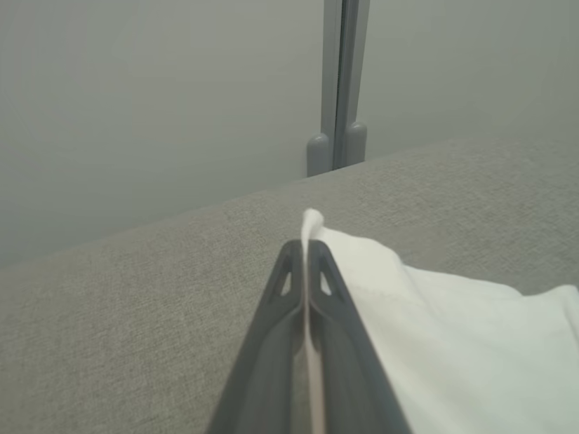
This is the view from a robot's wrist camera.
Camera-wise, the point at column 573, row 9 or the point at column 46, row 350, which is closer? the point at column 46, row 350
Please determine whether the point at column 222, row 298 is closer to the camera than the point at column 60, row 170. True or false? true
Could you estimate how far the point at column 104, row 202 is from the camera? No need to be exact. 19 inches
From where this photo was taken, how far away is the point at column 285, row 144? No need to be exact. 21 inches
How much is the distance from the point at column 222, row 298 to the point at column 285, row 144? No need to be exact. 16 inches
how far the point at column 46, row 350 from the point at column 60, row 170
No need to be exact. 13 inches
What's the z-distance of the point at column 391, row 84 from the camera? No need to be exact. 22 inches
